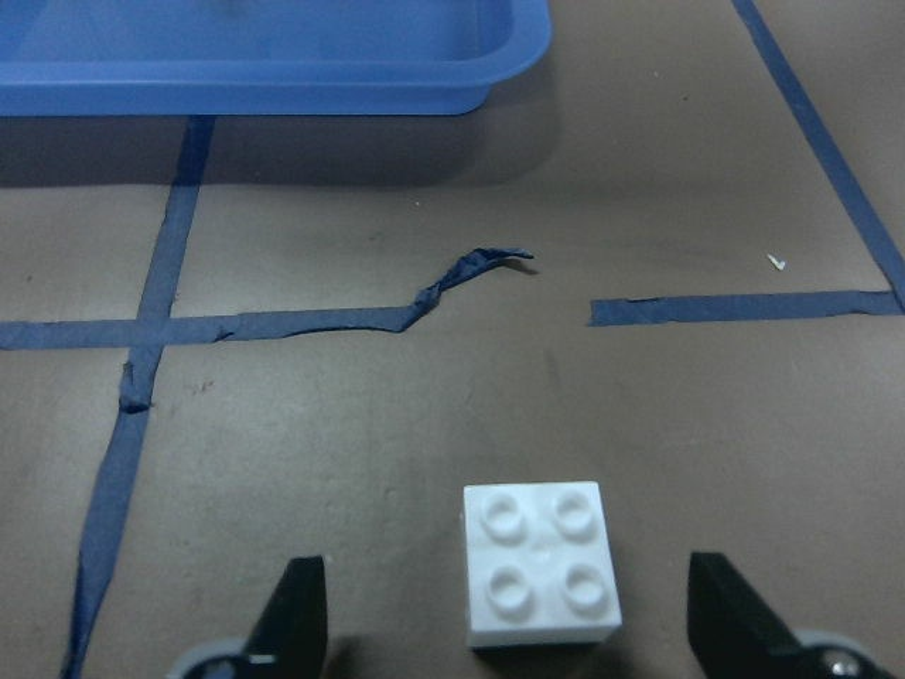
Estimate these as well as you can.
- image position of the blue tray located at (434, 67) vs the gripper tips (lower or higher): higher
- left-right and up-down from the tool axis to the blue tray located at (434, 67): 0.7 inches left, 5.6 inches up
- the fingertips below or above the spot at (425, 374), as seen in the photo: below
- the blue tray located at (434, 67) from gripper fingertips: 6.4 inches
